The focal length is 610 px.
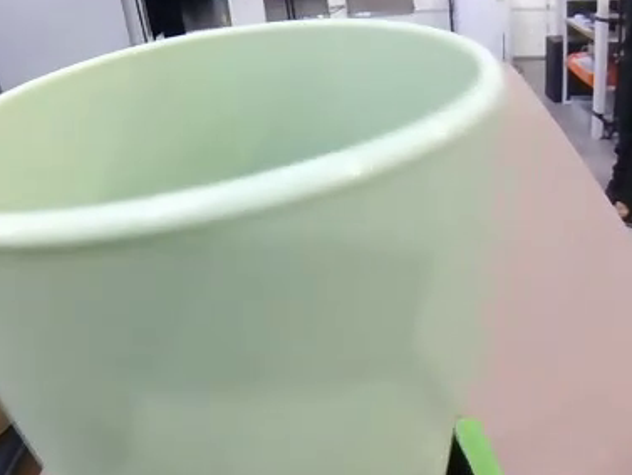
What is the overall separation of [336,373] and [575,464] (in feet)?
0.582

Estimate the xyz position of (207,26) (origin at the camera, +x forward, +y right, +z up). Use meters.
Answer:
(3.662, -0.674, 1.345)

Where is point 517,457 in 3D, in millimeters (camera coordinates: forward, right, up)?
(204, 74, -79)

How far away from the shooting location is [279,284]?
5.4 cm

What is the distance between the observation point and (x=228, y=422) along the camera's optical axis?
0.061 meters

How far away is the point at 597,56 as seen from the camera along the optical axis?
7.760 ft

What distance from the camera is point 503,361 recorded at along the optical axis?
0.817 feet

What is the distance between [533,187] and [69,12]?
3996 millimetres

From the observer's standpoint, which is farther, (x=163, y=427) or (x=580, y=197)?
(x=580, y=197)

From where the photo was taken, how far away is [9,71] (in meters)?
3.880

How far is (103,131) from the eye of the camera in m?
0.102

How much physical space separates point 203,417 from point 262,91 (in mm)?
65

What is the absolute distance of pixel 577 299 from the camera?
0.278 metres

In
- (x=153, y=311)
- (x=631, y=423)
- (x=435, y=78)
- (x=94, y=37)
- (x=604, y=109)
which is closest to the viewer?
(x=153, y=311)

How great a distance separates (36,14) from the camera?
3.660m

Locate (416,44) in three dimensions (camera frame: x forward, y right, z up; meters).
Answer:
(0.090, 0.016, 0.030)

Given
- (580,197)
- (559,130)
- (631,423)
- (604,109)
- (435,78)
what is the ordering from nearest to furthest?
1. (435,78)
2. (631,423)
3. (580,197)
4. (559,130)
5. (604,109)

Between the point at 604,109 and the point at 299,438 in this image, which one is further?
the point at 604,109

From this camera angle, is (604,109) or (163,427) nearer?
(163,427)

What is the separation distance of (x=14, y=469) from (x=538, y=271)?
10.45 inches

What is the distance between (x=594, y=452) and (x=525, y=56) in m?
3.912

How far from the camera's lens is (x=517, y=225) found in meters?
0.344

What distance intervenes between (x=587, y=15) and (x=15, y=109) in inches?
118.79
